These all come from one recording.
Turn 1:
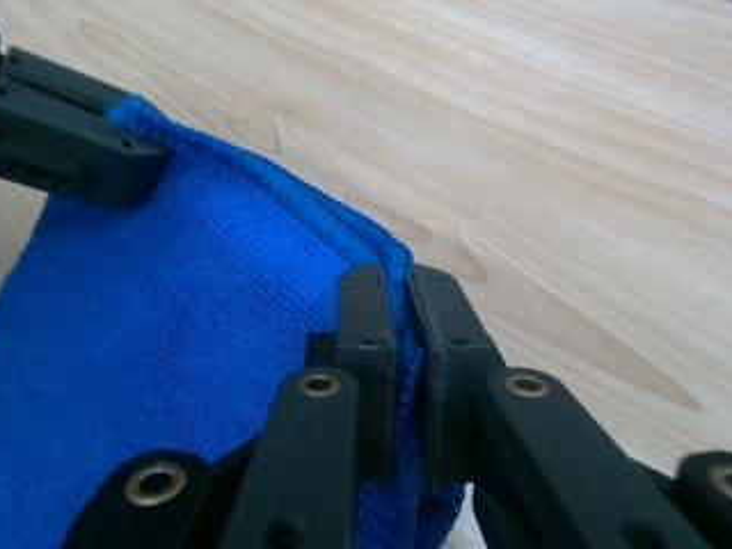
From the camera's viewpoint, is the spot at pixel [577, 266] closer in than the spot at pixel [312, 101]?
yes
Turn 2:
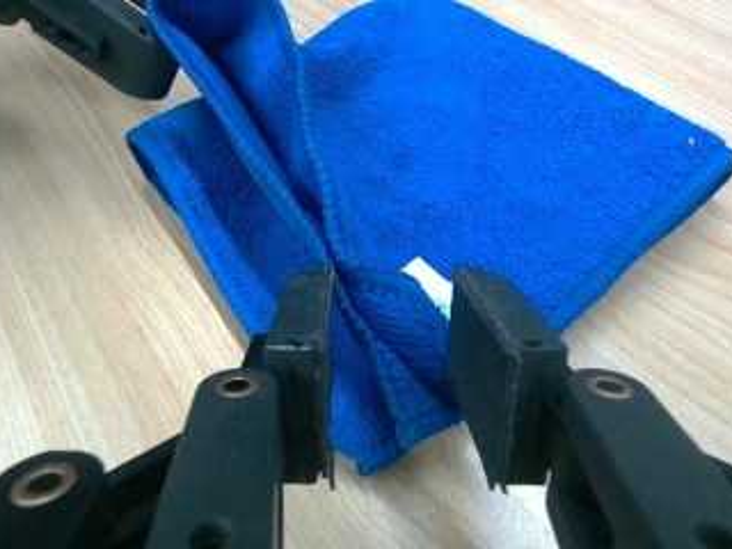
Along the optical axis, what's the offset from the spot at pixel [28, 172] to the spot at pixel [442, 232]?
-0.048m
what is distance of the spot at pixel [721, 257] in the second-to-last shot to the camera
0.171m
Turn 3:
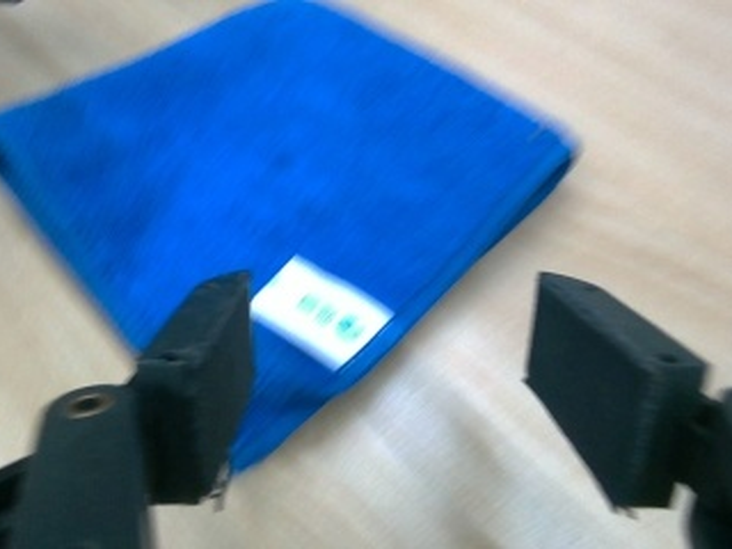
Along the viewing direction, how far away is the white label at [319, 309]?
0.141m
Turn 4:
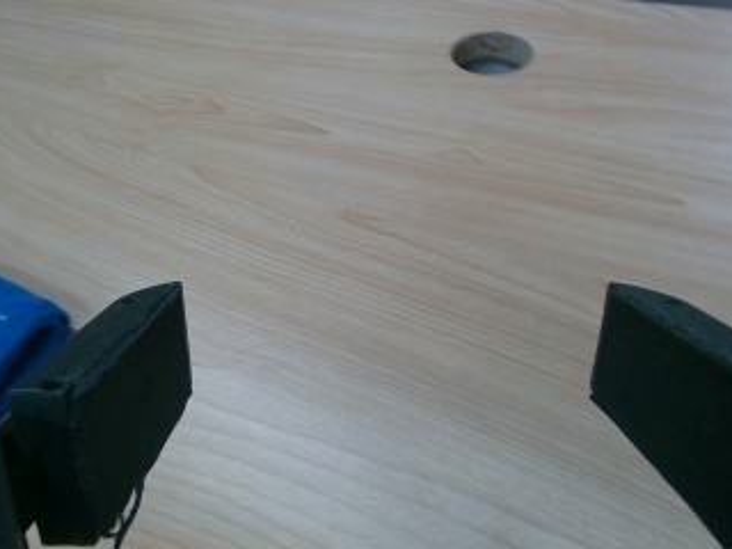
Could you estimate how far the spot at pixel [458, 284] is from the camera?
0.208m
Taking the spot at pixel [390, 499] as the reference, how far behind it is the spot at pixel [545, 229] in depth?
0.062m
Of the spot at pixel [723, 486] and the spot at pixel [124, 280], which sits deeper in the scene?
the spot at pixel [124, 280]
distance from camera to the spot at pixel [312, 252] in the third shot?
0.152m
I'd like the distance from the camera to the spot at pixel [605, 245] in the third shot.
0.169m
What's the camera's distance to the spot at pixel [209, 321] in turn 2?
0.154m
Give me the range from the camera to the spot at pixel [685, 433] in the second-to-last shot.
0.068m
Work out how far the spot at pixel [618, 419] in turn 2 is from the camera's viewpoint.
0.061m
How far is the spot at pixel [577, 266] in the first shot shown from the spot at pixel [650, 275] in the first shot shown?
0.023m
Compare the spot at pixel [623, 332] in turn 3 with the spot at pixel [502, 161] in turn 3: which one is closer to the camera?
the spot at pixel [623, 332] in turn 3
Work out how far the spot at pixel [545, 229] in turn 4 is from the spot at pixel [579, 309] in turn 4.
0.042m
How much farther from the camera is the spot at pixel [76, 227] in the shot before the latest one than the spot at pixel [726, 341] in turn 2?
0.021m
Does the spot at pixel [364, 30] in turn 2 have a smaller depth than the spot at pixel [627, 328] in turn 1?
no
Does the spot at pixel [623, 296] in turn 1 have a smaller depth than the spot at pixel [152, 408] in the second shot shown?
no
